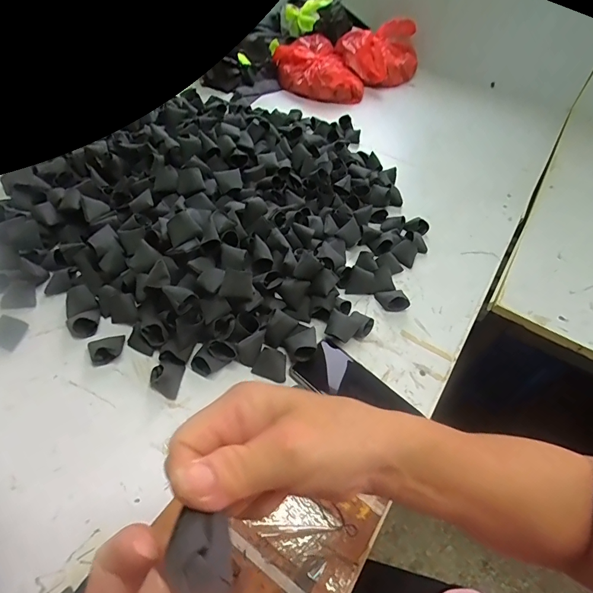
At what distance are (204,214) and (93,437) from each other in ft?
1.038

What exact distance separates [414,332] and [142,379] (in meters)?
0.369

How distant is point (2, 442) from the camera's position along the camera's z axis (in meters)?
0.425

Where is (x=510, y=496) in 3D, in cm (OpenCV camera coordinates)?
(13.3, 12.4, 24.4)

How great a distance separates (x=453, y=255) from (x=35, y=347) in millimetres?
645

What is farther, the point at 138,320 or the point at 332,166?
the point at 332,166

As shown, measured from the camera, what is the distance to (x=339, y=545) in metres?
0.374

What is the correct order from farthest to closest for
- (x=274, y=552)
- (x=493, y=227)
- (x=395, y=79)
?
(x=395, y=79)
(x=493, y=227)
(x=274, y=552)

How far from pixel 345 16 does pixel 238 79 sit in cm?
40.6

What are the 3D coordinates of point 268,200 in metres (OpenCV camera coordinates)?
(-0.048, -0.167, 0.687)

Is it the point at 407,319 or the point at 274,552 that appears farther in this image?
the point at 407,319

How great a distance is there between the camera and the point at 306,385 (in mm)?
486

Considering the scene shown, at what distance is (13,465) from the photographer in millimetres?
408

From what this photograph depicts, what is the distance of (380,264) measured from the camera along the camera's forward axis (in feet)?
2.036

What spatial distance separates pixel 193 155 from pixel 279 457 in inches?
22.88

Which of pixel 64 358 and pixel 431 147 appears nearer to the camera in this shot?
pixel 64 358

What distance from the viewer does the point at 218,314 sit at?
19.24 inches

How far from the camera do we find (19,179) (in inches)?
25.70

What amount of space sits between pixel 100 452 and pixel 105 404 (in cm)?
5.5

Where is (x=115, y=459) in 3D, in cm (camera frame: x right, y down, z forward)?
(-19.4, 17.4, 42.1)

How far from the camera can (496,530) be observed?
0.250m

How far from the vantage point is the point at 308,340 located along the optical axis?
0.495m

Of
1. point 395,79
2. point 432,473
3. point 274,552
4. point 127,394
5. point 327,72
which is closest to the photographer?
point 432,473
